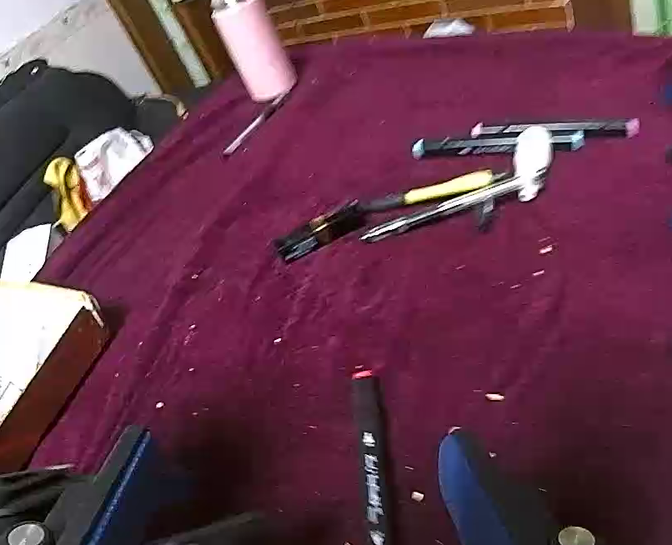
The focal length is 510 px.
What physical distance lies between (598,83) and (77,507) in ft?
1.802

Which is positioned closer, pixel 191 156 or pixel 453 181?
pixel 453 181

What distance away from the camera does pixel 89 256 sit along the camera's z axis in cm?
53.2

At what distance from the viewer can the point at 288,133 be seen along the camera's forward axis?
57.2 centimetres

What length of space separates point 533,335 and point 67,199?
1.323 metres

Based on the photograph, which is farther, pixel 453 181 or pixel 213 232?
pixel 213 232

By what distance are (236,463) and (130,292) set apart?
0.236m

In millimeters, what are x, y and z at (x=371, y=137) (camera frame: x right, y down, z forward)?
(37, -137, 508)

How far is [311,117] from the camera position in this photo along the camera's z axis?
585 mm

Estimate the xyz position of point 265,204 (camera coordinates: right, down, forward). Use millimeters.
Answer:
(-67, -65, 483)

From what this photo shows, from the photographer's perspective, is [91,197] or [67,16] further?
[67,16]

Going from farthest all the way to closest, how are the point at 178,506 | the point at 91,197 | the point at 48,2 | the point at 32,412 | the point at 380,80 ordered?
the point at 48,2
the point at 91,197
the point at 380,80
the point at 32,412
the point at 178,506

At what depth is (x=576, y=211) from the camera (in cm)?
34.6

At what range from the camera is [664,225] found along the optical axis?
30.8cm

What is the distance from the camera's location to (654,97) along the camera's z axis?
0.411 metres

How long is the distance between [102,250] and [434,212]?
1.208ft

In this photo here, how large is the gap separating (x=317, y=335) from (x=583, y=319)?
17.5cm

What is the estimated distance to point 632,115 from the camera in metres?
0.403

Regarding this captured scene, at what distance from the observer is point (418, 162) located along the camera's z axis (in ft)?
1.480

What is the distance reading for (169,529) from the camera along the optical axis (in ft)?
0.881

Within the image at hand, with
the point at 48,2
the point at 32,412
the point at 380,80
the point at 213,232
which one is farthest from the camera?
the point at 48,2

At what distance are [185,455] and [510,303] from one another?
0.230m

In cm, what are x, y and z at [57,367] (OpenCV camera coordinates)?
(-22.3, 7.4, 36.2)
